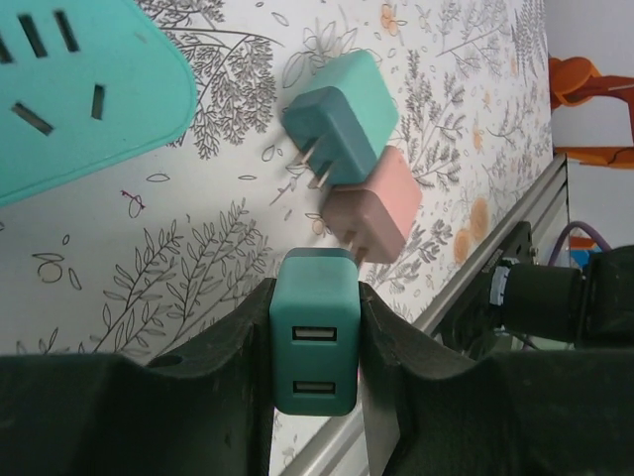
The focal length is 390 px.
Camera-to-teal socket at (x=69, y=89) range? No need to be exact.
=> 8 cm, roughly.
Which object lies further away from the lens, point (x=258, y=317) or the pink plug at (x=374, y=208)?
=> The pink plug at (x=374, y=208), it's more distant.
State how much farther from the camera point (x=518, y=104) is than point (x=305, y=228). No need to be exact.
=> Close to 21 cm.
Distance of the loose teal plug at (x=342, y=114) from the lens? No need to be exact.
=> I'd estimate 15 cm.
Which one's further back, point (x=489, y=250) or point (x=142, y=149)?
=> That would be point (x=489, y=250).
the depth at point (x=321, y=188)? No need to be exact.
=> 19 cm from the camera.
